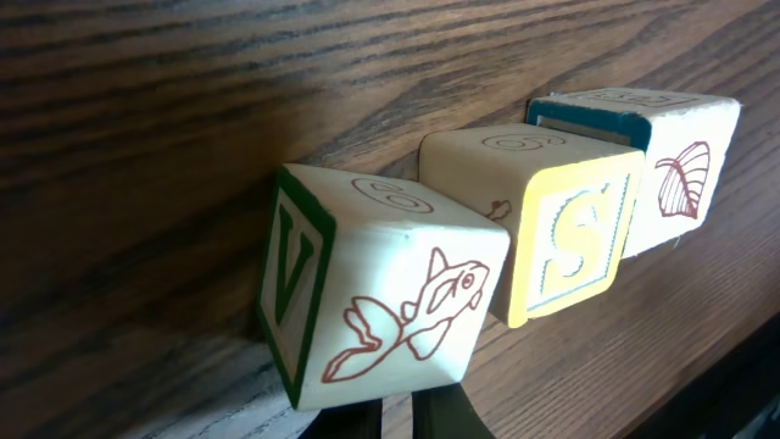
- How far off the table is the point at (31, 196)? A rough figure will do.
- 0 cm.
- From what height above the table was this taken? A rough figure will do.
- 7 cm.
